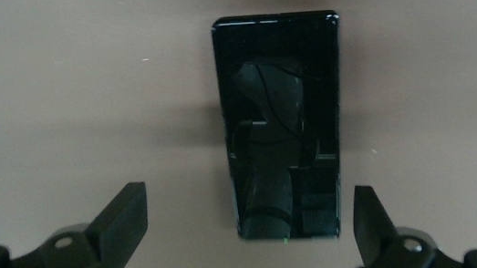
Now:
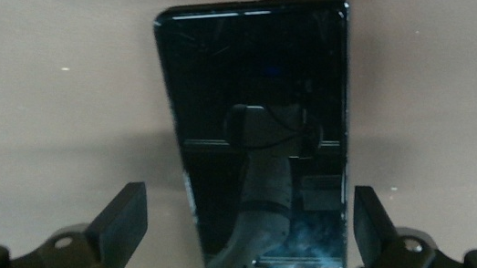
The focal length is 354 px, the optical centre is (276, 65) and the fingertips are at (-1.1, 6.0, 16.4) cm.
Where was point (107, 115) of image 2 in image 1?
[171, 93]
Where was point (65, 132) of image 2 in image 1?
[138, 106]
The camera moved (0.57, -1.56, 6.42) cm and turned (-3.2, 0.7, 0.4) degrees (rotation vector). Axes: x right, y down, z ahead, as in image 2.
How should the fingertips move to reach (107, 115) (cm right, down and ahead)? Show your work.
Match in image 1: (171, 93)
Lens distortion: small
Corrected for the turn = (171, 93) rotated by (3.2, -0.7, -0.4) degrees = (167, 74)
Parallax in x = 167 - 107 = 60 px
Pixels from centre = 167 - 276 = -109 px
Depth = (focal length * move right - pixels from centre * move ahead) / parallax = (354 * 0.57 - (-109) * 6.42) / 60 = (201.78 - (-699.78)) / 60 = 901.56 / 60 = 15.0 cm
Right of the camera = (x - centre x) * depth / focal length = (107 - 276) * 15.0 / 354 = -7.2 cm
Down from the camera = (y - centre y) * depth / focal length = (115 - 65) * 15.0 / 354 = 2.1 cm
From the fingertips = (right, down, depth) - fingertips = (-7.2, 2.1, 15.0) - (-1.1, 6.0, 16.4) = (-6.1, -3.9, -1.4) cm
Between the fingers? no
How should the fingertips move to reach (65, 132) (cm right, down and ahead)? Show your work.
Match in image 1: (138, 106)
Lens distortion: small
Corrected for the turn = (138, 106) rotated by (3.2, -0.7, -0.4) degrees = (134, 87)
Parallax in x = 134 - 65 = 69 px
Pixels from centre = 134 - 276 = -142 px
Depth = (focal length * move right - pixels from centre * move ahead) / parallax = (354 * 0.57 - (-142) * 6.42) / 69 = (201.78 - (-911.64)) / 69 = 1113.42 / 69 = 16.1 cm
Right of the camera = (x - centre x) * depth / focal length = (65 - 276) * 16.1 / 354 = -9.6 cm
Down from the camera = (y - centre y) * depth / focal length = (132 - 65) * 16.1 / 354 = 3.0 cm
From the fingertips = (right, down, depth) - fingertips = (-9.6, 3.0, 16.1) - (-1.1, 6.0, 16.4) = (-8.5, -3.0, -0.3) cm
Between the fingers? no
